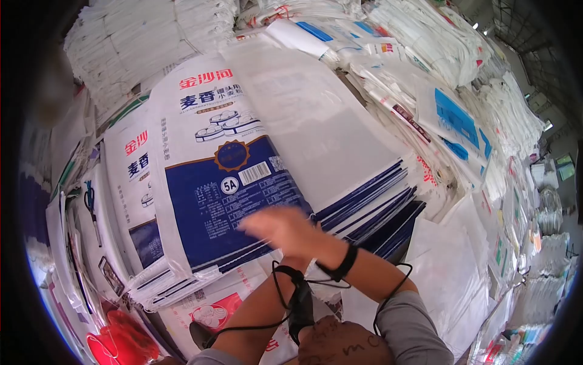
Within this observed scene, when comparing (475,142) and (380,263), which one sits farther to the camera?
(475,142)

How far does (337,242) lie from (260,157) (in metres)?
0.30

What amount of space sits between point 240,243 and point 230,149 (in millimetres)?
251

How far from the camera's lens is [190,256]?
32.8 cm

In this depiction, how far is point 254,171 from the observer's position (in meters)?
0.47

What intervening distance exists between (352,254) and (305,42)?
3.587ft

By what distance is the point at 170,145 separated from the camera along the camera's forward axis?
43.0 cm

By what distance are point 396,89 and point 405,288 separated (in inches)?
33.40

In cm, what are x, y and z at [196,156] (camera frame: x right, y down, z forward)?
(-29.3, -7.2, 44.7)

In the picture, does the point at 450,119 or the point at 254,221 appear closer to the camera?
the point at 254,221

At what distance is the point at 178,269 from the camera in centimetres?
29.9

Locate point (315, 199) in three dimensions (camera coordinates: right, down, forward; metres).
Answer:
(0.032, 0.045, 0.517)

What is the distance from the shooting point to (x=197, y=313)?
18.53 inches

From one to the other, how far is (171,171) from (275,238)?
347 millimetres

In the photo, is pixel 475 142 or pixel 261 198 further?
pixel 475 142

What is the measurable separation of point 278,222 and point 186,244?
0.23 m

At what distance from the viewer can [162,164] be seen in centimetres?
40.4

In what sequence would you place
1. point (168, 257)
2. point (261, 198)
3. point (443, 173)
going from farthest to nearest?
point (443, 173), point (261, 198), point (168, 257)

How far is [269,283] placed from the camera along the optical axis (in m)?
0.34

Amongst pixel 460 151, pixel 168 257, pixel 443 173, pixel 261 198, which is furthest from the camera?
pixel 443 173

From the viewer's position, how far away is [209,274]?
38.2cm

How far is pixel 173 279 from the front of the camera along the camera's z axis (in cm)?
39.1

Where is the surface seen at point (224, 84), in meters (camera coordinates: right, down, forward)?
(-0.294, -0.363, 0.580)
